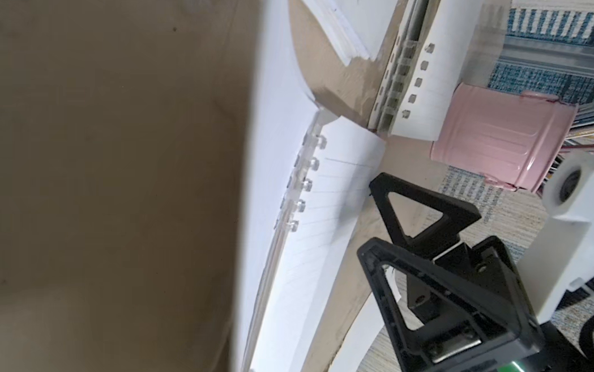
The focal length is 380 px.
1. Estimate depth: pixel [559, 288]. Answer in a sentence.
The depth of pixel [559, 288] is 24.4 cm.
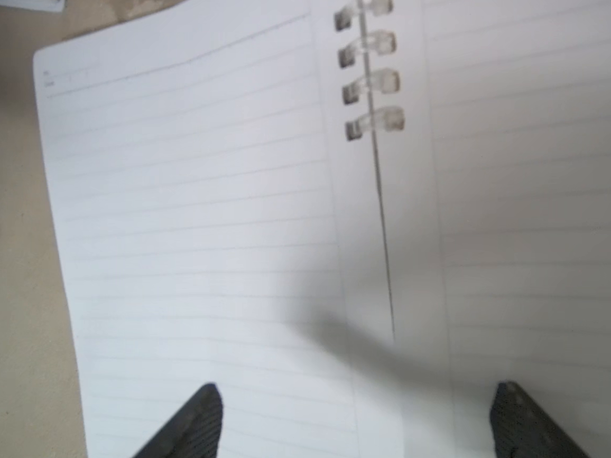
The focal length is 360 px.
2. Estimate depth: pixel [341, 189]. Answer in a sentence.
The depth of pixel [341, 189] is 11.3 cm.
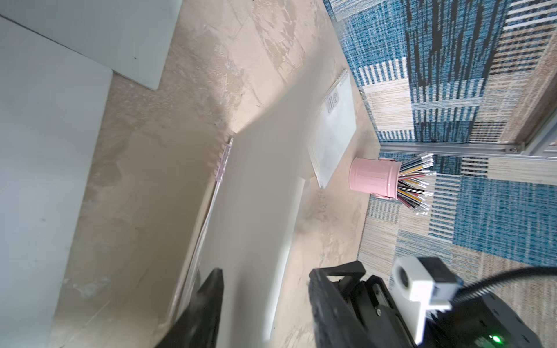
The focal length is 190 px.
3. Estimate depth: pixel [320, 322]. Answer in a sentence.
The depth of pixel [320, 322] is 8.4 cm.
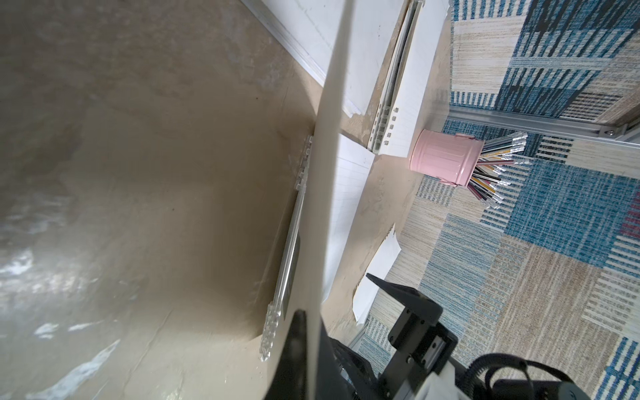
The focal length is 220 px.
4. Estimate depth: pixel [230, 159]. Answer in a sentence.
The depth of pixel [230, 159] is 13.2 cm.
